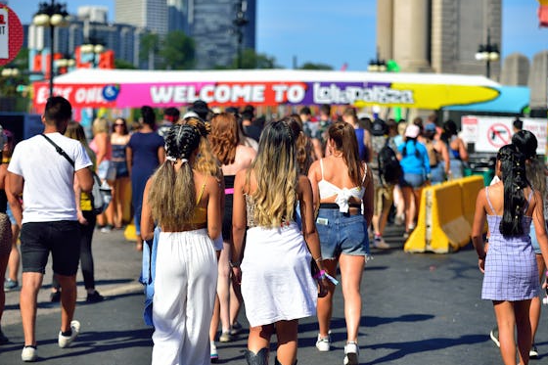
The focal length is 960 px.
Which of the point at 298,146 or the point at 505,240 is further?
the point at 298,146

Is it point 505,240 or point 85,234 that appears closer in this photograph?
point 505,240

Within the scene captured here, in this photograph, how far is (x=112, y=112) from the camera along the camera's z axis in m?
37.4

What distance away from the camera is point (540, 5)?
2230 centimetres

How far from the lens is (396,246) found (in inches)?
579

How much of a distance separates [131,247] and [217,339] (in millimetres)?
6392

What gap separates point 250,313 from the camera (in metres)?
5.67

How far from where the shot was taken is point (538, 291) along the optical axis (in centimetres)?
648

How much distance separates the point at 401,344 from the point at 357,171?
1656 millimetres

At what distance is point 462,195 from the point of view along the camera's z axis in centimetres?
1533

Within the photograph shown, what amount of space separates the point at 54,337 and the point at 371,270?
5044 millimetres

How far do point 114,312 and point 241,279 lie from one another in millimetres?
3598

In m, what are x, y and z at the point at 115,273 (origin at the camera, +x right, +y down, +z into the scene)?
(-1.96, 1.13, 11.91)

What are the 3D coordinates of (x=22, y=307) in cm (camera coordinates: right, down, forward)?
(-188, 94, 720)

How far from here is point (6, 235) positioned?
7808 millimetres

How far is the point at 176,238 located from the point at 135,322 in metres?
3.54

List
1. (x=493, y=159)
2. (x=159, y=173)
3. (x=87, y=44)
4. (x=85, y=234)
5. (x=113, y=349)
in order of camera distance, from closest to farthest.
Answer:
(x=159, y=173)
(x=113, y=349)
(x=85, y=234)
(x=493, y=159)
(x=87, y=44)

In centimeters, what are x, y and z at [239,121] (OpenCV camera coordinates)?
(-33, -57, 901)

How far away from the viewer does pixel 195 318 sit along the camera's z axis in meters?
5.69

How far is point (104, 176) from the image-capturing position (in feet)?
49.7

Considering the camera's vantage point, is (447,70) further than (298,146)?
Yes

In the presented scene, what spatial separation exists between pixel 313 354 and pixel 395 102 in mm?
17115

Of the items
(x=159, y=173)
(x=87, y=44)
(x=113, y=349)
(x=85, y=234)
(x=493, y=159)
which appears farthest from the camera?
(x=87, y=44)
